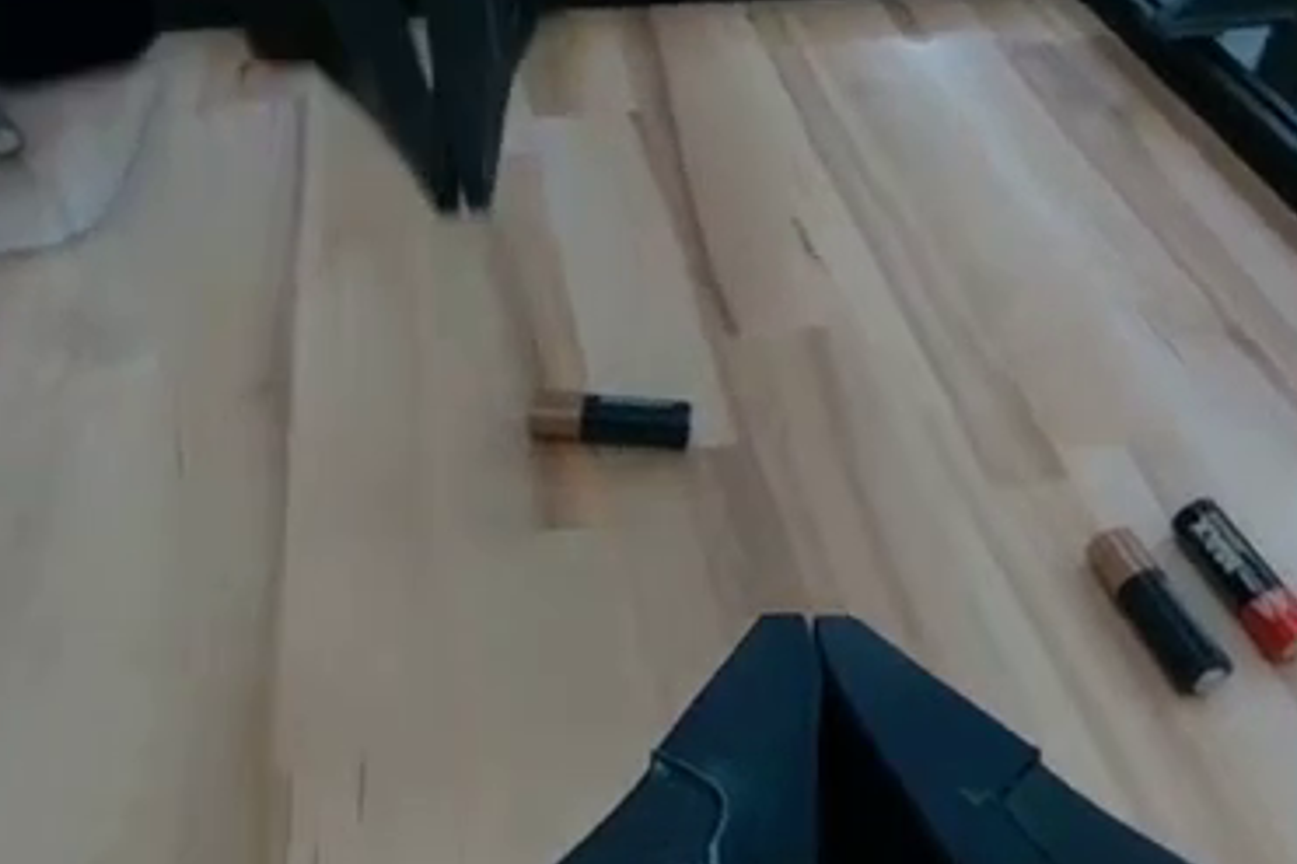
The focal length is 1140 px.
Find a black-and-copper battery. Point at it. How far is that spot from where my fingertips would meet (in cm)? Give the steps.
Where the fingertips would meet: at (797, 666), depth ≈ 10.9 cm
Black-and-copper battery: at (1193, 662), depth ≈ 28.6 cm
Forward = object depth − fingertip depth = 28.6 − 10.9 = 17.7 cm
Right of the fingertips ≈ 11.7 cm
Down from the fingertips ≈ 2.9 cm
Distance = √(forward² + right² + down²) = √(17.7² + 11.7² + 2.9²) = 21.4 cm
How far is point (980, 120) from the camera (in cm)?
49.2
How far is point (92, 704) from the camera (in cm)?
27.7
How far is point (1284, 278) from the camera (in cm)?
42.1
